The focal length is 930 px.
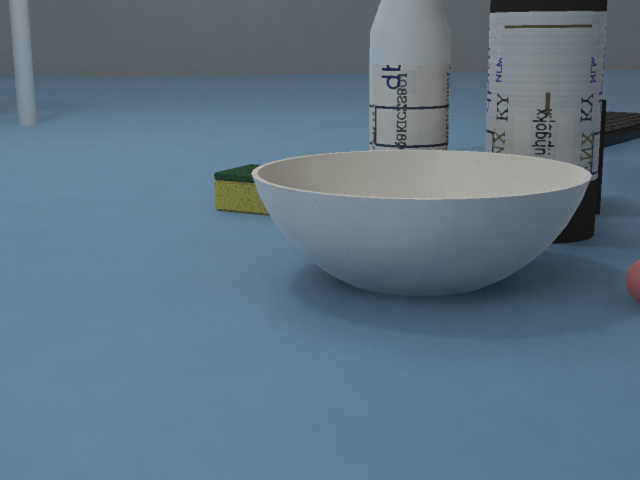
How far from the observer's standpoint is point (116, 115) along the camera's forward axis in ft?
5.348

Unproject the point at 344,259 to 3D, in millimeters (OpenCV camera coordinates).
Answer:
(12, 10, 470)

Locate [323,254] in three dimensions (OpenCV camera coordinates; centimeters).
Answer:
(0.2, 0.7, 47.8)

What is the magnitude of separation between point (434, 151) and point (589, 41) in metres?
0.120

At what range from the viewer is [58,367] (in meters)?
0.394

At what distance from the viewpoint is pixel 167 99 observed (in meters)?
2.024

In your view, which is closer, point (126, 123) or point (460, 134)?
point (460, 134)

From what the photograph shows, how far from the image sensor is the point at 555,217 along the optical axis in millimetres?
464

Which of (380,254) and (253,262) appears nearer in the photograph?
(380,254)

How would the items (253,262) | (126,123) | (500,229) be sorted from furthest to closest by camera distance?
(126,123), (253,262), (500,229)

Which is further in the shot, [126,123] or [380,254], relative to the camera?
[126,123]

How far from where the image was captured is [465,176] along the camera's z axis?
1.968ft

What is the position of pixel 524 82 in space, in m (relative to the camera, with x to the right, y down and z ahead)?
(0.132, -0.102, 0.599)

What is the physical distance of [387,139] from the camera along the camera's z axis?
681 millimetres

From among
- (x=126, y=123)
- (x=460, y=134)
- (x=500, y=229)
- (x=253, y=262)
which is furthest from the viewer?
(x=126, y=123)

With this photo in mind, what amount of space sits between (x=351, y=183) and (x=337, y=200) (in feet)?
0.514

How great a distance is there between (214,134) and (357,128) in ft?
0.707

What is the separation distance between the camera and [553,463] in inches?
11.90

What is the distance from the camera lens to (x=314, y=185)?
585 millimetres

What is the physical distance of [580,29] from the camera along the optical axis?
0.588 meters

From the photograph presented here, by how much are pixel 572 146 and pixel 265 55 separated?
8.879ft

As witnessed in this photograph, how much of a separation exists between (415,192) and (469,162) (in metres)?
0.040

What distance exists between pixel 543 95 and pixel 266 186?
216 millimetres
